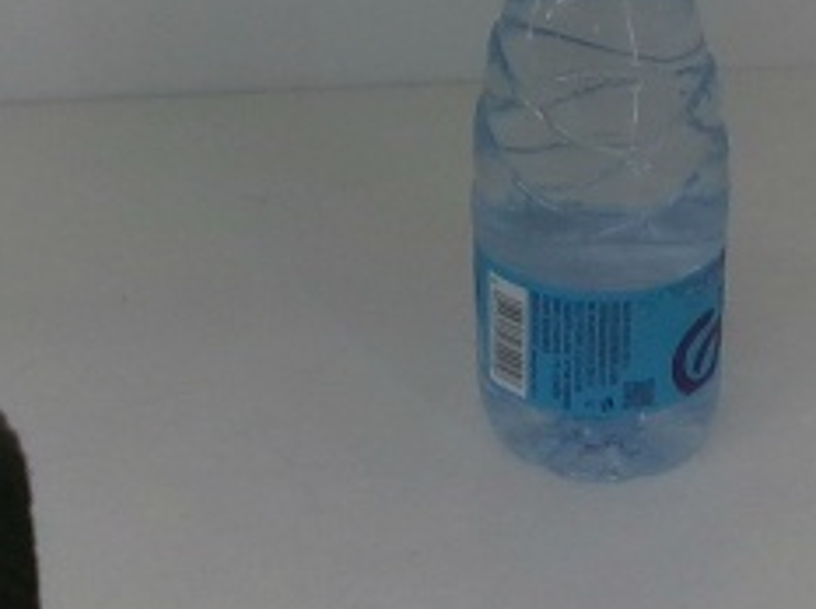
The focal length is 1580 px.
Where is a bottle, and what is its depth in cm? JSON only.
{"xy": [597, 197], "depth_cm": 39.0}
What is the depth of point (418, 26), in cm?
64.8
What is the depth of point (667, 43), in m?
0.39
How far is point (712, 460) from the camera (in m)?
0.43
